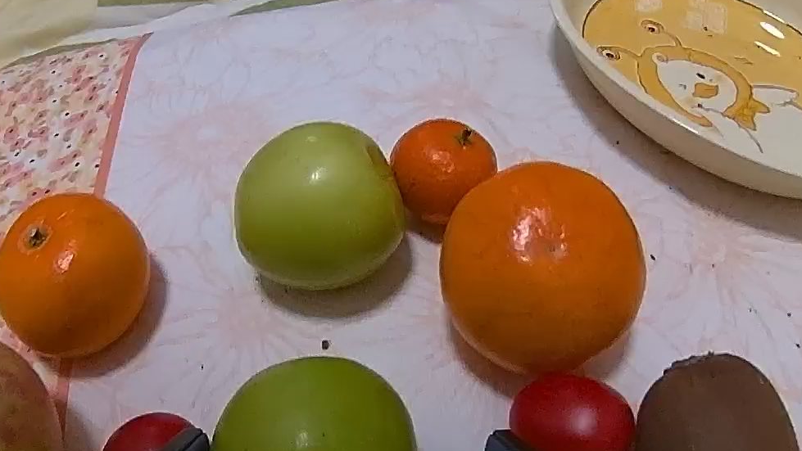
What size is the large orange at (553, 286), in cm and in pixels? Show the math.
Physical size ≈ 5.7 cm
Edges: (483, 182), (597, 352)
Size in pixels = sqrt((597 - 483)^2 + (352 - 182)^2) = 205 px
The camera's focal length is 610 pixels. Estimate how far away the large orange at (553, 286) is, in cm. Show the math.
Distance = focal length * physical size / size in pixels = 610 * 5.7 / 205 = 17.0 cm
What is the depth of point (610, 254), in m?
0.15
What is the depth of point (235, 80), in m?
0.28
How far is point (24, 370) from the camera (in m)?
0.16
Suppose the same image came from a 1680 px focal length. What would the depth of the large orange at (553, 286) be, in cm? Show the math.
Distance = focal length * physical size / size in pixels = 1680 * 5.7 / 205 = 46.7 cm
